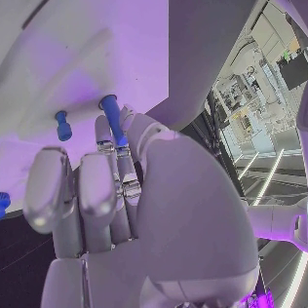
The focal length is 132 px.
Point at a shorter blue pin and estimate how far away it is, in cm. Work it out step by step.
Position in the image: (63, 126)
Endpoints: (59, 111), (67, 141)
Size in the image = √((67 - 59)² + (141 - 111)²) = 31 px
Actual size ≈ 2.4 cm
Depth = focal length × actual size / size in the image = 132 × 2.4 / 31 = 10.2 cm
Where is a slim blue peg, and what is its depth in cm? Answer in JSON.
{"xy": [113, 119], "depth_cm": 12.8}
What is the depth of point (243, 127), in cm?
303.1
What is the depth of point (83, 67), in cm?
8.4
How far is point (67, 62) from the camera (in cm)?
7.1
